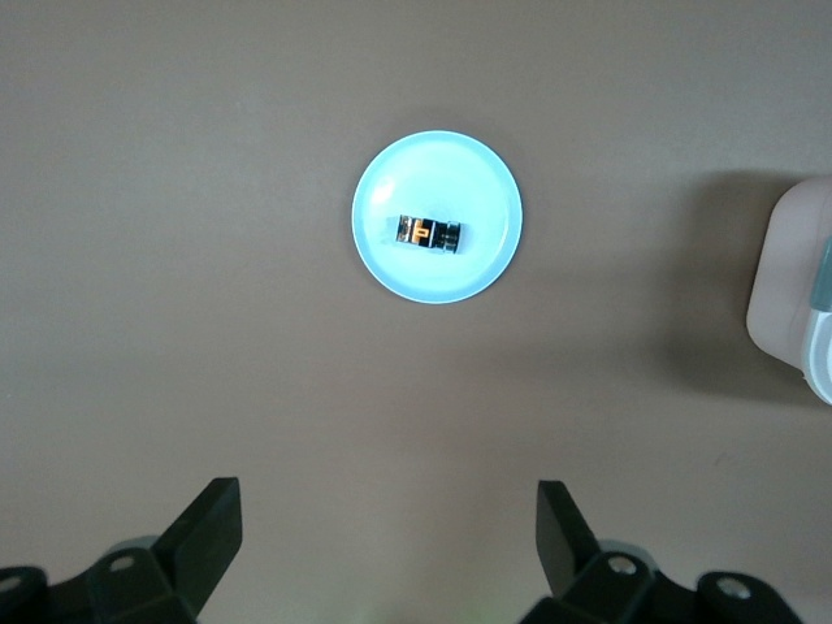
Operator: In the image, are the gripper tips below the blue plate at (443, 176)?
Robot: yes
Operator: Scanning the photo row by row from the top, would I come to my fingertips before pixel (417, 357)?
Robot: no
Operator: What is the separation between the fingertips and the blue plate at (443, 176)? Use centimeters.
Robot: 44.7
